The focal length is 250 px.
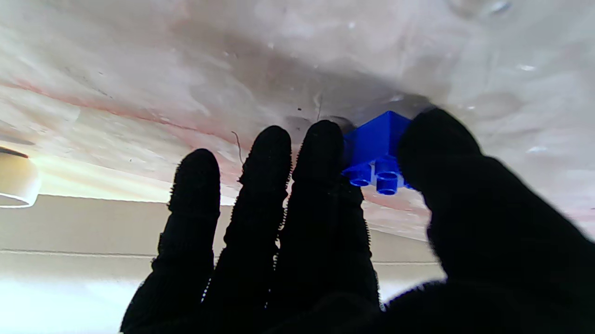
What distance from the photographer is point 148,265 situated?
265 mm

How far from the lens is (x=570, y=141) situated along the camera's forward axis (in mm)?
99

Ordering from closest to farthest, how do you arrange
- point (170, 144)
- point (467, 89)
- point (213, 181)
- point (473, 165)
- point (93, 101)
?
point (473, 165) → point (467, 89) → point (213, 181) → point (93, 101) → point (170, 144)

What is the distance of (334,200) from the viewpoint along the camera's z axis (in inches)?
3.78

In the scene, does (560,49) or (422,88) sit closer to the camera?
(560,49)

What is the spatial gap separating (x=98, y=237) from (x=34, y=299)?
7.1 centimetres

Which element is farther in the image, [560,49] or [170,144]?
[170,144]

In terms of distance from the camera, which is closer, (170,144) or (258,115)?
(258,115)

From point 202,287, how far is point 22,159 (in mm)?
347

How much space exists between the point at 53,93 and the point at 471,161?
19.9cm

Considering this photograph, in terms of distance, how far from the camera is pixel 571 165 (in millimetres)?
115

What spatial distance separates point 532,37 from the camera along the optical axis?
6.3cm

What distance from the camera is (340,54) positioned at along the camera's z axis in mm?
79

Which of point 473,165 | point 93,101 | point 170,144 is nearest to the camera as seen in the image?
point 473,165

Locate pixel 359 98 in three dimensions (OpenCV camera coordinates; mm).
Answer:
(27, -26, 97)

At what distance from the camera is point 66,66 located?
11.3 cm

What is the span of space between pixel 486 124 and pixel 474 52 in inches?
1.62

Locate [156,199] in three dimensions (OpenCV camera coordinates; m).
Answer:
(-0.154, 0.039, 0.295)

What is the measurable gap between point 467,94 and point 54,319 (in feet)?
1.165

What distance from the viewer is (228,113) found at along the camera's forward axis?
0.127 metres

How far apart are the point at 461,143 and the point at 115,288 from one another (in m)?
0.313

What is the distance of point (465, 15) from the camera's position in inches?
2.40

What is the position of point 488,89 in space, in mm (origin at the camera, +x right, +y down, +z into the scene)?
(65, -25, 82)
